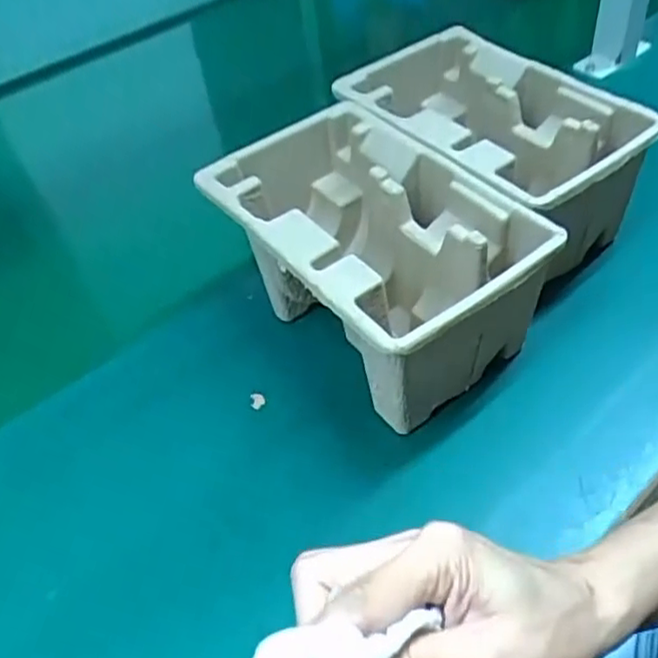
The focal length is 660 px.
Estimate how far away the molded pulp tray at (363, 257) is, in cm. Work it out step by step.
Opposite edges: (278, 130), (511, 358)
True size ≈ 23.4 cm
Size in pixels = √((511 - 278)² + (358 - 130)²) = 326 px
Distance = focal length × true size / size in pixels = 660 × 23.4 / 326 = 47.4 cm
